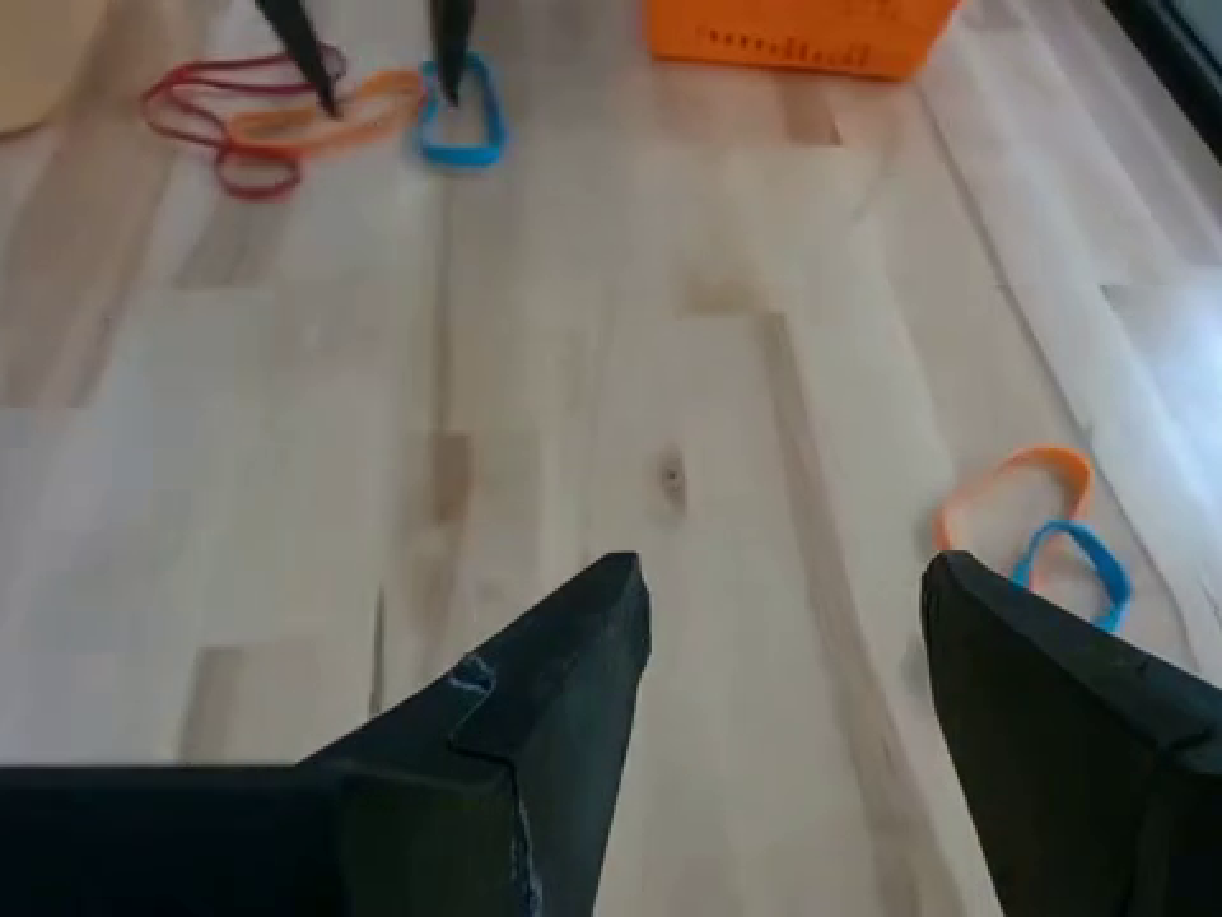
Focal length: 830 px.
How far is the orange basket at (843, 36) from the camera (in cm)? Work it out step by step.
Real size: about 12.8 cm
Edges: (647, 39), (935, 39)
Apparent size = 935 - 647 = 288 px
Depth = focal length * real size / apparent size = 830 * 12.8 / 288 = 36.9 cm
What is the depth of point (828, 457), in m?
0.266
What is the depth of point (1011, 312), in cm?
31.3
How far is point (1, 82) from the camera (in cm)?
30.4
